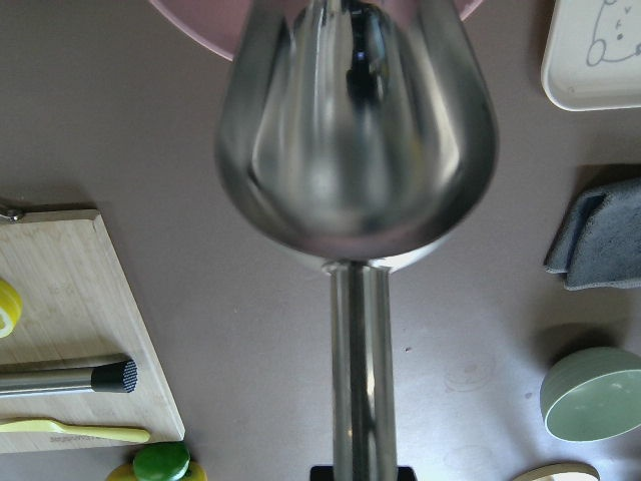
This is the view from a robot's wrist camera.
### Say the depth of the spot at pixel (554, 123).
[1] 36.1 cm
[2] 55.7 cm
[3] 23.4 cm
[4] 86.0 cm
1

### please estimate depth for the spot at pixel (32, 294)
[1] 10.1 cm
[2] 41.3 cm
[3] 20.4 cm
2

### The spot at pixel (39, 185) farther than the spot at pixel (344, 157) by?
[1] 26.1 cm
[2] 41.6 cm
1

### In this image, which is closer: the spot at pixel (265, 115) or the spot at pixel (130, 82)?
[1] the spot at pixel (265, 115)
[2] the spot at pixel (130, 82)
1

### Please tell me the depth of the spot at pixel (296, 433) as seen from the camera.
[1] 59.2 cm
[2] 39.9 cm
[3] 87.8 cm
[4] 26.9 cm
1

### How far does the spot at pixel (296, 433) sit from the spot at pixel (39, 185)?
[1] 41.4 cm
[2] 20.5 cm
1

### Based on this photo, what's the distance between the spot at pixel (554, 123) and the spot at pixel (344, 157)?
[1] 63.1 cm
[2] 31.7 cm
2

